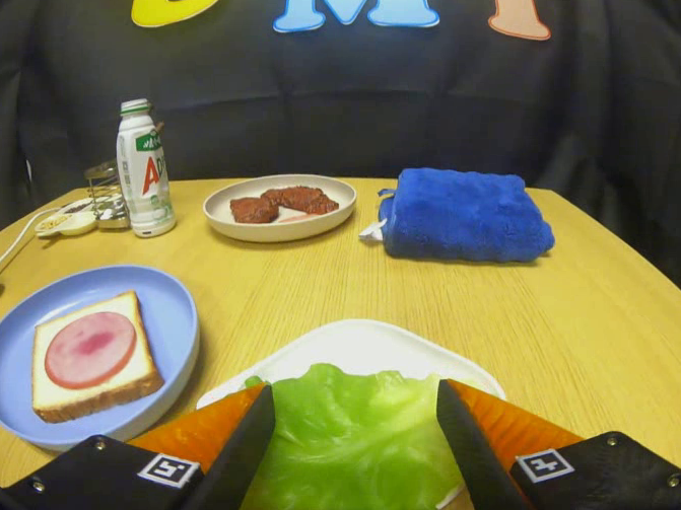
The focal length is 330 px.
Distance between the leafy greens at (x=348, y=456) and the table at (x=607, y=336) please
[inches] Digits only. 9.5
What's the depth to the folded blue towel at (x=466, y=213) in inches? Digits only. 12.6
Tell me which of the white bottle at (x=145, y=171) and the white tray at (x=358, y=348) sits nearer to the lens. white tray
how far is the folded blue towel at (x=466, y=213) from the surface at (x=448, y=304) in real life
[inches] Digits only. 4.5
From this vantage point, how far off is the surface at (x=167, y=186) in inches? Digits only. 16.4
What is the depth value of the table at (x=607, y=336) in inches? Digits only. 8.2
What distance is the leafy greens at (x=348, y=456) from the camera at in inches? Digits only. 4.6
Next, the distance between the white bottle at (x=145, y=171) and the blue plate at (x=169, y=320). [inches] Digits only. 10.2
